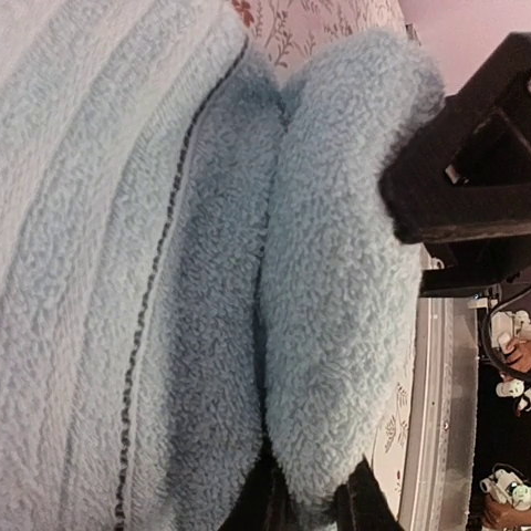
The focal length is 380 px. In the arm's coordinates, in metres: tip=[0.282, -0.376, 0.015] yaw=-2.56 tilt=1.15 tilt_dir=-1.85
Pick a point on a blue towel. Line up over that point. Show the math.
Blue towel: pixel (169, 210)
Spot straight below the gripper: (266, 442)
Offset right in the image ~ -0.039 m
Offset up in the image ~ 0.059 m
Image right, in the arm's axes = (cos(yaw), sin(yaw)) = (cos(-2.56), sin(-2.56)) = (-0.836, -0.549)
Image up, in the arm's axes = (-sin(yaw), cos(yaw)) = (0.549, -0.836)
Move = offset right * image right + offset up * image up = -0.039 * (-0.836, -0.549) + 0.059 * (0.549, -0.836) = (0.065, -0.028) m
Goal = tip + move = (0.282, -0.376) + (0.065, -0.028) = (0.347, -0.404) m
Length of the move = sqrt(0.065**2 + (-0.028)**2) = 0.071 m
Already lined up (within 0.02 m)? 0.071 >= 0.02, so no
